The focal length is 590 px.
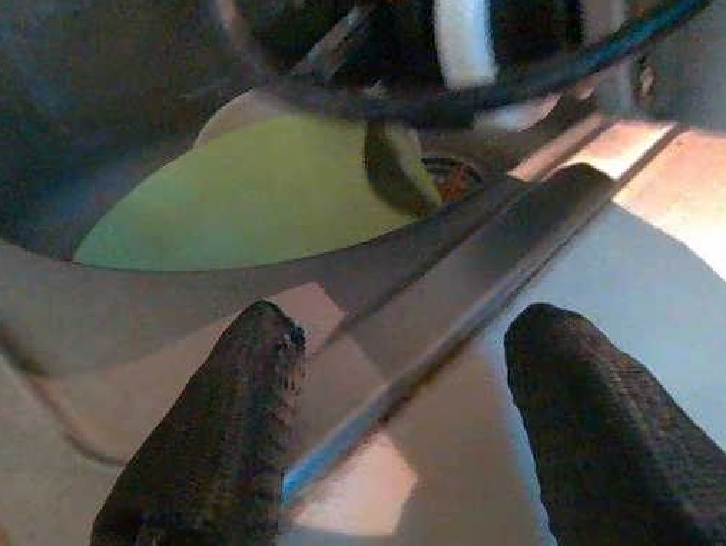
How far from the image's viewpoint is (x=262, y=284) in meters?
0.146

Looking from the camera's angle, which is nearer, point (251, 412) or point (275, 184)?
point (251, 412)

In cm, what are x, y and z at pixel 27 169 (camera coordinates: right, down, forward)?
(-23.7, -7.3, 40.4)

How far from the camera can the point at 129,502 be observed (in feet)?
0.201

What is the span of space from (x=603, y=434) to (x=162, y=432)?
0.053m

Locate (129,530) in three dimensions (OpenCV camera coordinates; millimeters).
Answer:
(-24, 27, 59)

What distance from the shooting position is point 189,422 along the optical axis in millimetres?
70

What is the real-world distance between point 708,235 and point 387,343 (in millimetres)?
98

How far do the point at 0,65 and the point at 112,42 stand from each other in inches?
3.34

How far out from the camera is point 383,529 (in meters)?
0.102

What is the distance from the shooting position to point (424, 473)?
0.109 m

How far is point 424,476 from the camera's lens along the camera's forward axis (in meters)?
0.109

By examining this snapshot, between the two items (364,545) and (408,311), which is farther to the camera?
(408,311)

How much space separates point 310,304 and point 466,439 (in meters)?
0.049

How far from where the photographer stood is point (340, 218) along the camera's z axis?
34.0 centimetres

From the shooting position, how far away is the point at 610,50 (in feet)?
0.317

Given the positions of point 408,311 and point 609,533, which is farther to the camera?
point 408,311

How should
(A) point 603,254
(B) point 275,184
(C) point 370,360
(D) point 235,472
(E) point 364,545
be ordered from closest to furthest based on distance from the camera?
(D) point 235,472
(E) point 364,545
(C) point 370,360
(A) point 603,254
(B) point 275,184

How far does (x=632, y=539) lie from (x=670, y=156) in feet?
0.511

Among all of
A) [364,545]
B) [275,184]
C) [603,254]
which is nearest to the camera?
[364,545]

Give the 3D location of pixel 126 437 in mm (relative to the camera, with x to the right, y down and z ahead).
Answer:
(-47, 33, 112)

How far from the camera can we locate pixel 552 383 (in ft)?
0.273
